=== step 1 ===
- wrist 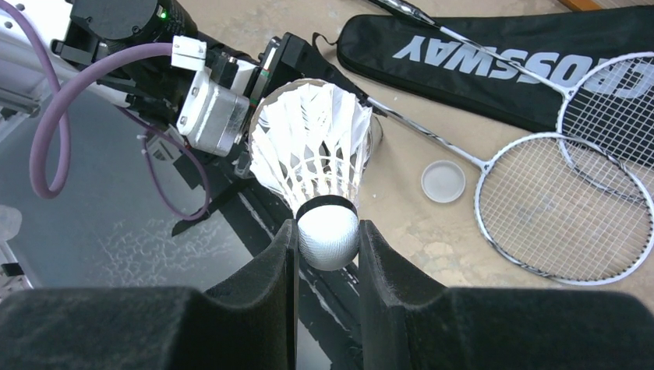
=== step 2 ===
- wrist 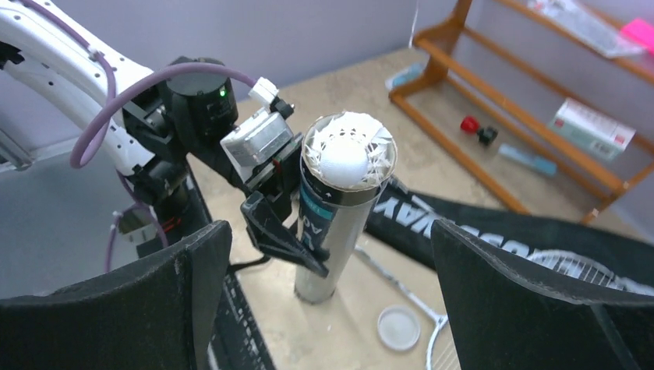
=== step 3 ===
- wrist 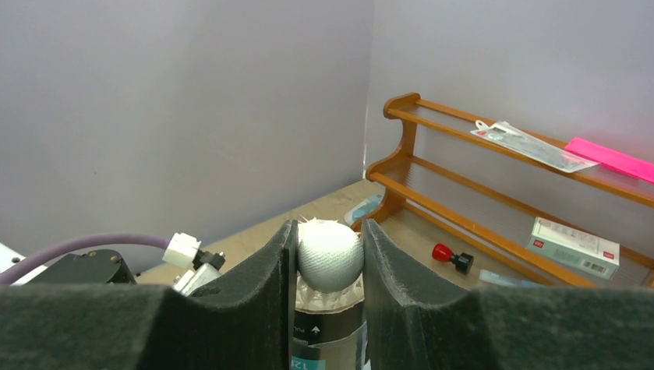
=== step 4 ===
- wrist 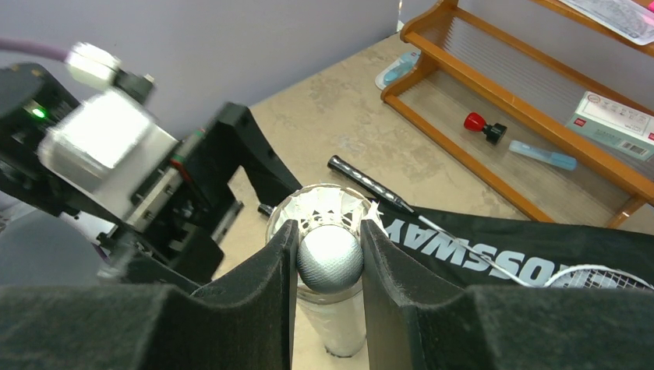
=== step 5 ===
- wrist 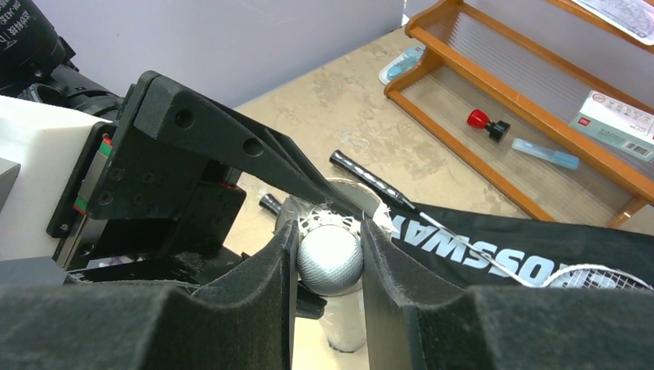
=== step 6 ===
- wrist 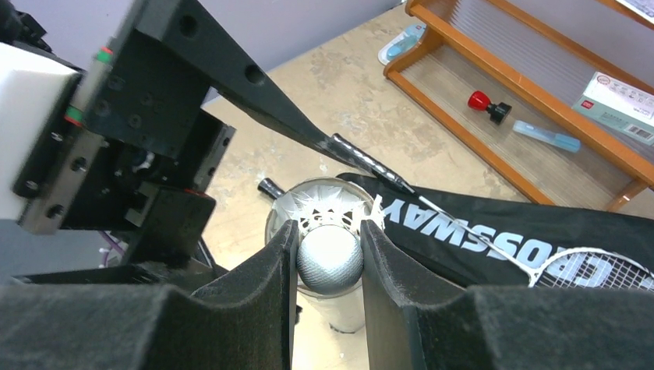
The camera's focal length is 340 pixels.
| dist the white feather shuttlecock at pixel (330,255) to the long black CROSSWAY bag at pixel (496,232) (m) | 0.523 |
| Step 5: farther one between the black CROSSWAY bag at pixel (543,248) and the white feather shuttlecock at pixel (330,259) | black CROSSWAY bag |
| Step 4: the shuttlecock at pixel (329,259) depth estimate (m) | 0.123 |
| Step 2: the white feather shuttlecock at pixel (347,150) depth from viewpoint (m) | 0.190 |
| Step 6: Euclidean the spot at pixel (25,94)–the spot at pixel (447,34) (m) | 0.608 |
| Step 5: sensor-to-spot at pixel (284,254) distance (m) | 0.102 |
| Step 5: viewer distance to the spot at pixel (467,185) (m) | 0.636 |
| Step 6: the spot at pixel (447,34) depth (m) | 0.585 |
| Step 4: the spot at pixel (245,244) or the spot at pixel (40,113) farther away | spot at pixel (245,244) |
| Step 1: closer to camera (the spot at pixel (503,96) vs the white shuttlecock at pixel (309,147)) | white shuttlecock at pixel (309,147) |
